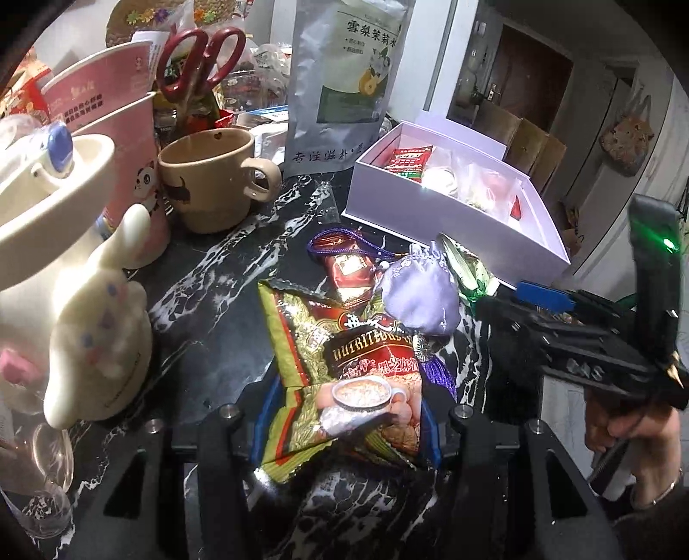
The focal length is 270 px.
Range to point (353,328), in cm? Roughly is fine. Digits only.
10
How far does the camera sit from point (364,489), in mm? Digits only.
112
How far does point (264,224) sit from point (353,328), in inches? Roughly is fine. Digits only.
7
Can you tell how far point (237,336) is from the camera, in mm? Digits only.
158
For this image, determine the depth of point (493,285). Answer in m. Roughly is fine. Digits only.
0.20
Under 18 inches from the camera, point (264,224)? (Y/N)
Y
